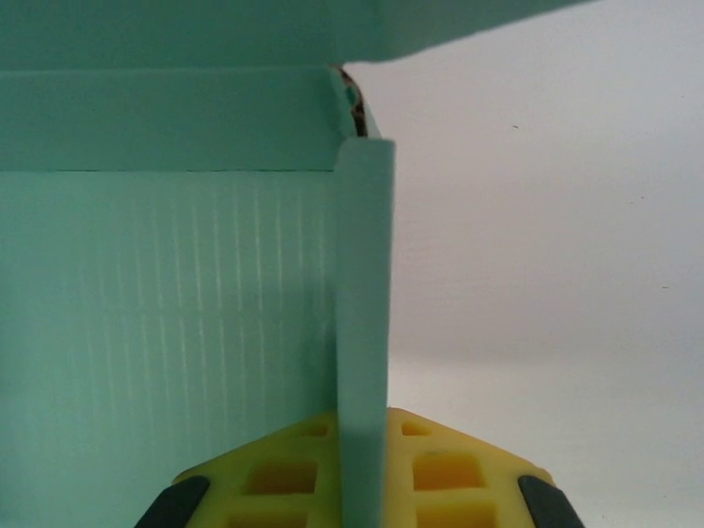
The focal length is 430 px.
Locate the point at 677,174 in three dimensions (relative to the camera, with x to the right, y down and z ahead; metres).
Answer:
(0.152, -0.042, 0.200)

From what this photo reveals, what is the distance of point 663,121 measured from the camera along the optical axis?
0.686 ft

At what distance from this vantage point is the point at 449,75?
242 millimetres

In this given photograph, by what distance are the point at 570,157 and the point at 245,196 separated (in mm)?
163

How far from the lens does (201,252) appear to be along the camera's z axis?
14.2cm

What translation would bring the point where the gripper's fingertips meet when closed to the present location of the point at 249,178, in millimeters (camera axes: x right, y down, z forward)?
(-35, -63, 46)

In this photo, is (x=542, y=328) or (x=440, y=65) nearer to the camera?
(x=542, y=328)

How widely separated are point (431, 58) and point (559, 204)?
113mm

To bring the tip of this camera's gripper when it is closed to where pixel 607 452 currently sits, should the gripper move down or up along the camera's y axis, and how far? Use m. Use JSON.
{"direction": "down", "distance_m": 0.040}

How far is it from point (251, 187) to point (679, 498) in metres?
0.194

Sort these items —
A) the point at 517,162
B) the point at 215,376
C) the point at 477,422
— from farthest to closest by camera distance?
1. the point at 517,162
2. the point at 477,422
3. the point at 215,376

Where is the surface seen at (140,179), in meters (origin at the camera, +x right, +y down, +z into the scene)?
(-0.071, -0.028, 0.143)

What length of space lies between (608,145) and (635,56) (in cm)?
5.7

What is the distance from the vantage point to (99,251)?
0.144m

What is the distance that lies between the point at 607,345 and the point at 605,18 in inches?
7.14

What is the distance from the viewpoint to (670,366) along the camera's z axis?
17.5cm

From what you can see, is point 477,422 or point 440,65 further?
point 440,65

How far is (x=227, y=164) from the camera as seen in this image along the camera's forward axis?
5.50 inches

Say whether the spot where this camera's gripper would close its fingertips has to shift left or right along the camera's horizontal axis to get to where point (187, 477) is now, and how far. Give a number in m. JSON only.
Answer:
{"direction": "left", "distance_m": 0.026}

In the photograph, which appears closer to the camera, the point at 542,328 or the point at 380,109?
the point at 542,328

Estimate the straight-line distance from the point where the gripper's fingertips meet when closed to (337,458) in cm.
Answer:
2.6

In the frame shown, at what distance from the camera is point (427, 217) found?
217mm

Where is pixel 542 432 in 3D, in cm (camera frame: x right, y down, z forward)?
(7.8, 7.0, 17.6)

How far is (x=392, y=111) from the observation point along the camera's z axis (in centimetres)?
24.1

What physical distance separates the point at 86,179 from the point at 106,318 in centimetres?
4.7

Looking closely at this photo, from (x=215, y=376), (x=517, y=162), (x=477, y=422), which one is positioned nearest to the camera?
(x=215, y=376)

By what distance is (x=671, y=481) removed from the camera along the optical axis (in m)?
0.162
